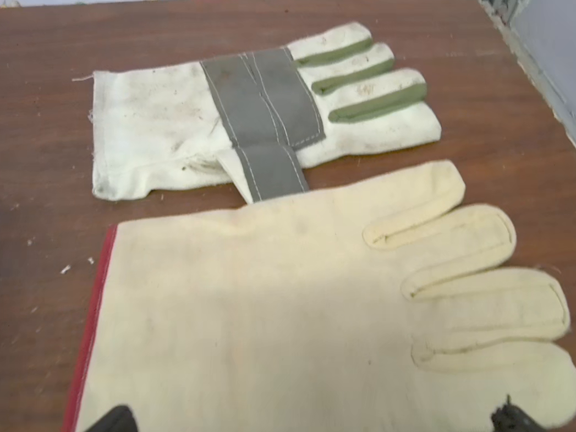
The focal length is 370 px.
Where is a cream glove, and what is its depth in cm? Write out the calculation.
Pixel: (265, 326)
Edge pixels: (78, 362), (559, 283)
Apparent span = sqrt((559 - 78)^2 + (362 - 283)^2) = 487 px
Physical span ≈ 24.9 cm
Distance = focal length * physical span / apparent span = 370 * 24.9 / 487 = 18.9 cm
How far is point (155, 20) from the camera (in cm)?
37.5
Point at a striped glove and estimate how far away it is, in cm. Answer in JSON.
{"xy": [255, 110], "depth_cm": 28.6}
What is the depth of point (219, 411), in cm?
16.6
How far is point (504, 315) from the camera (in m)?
0.196
